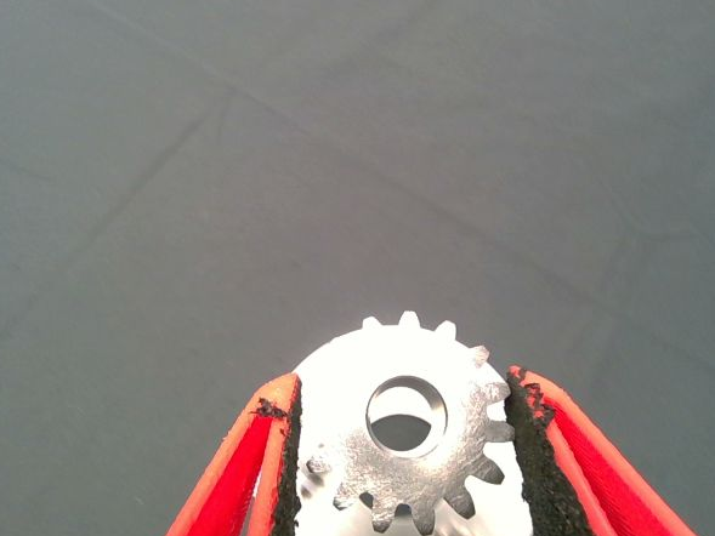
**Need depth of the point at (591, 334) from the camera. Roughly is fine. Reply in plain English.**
The estimated depth of the point at (591, 334) from the camera is 26 cm.

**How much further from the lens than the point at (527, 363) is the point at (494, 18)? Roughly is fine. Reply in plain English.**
Seen from the camera, the point at (494, 18) lies further off than the point at (527, 363) by about 7 cm.

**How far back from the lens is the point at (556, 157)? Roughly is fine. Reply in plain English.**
In this image, the depth of the point at (556, 157) is roughly 29 cm.

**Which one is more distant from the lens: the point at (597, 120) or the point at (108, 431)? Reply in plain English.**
In terms of distance to the camera, between the point at (597, 120) and the point at (108, 431) the larger belongs to the point at (597, 120).

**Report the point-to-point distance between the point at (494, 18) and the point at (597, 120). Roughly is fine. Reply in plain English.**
Going straight from the point at (494, 18) to the point at (597, 120) covers 10 cm.

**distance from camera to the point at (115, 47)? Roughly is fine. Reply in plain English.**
The depth of the point at (115, 47) is 32 cm.

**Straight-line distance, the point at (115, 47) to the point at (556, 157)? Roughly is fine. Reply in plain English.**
Measured in 3D, the distance from the point at (115, 47) to the point at (556, 157) is 31 cm.

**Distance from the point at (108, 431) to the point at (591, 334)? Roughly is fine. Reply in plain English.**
The estimated distance from the point at (108, 431) to the point at (591, 334) is 27 cm.

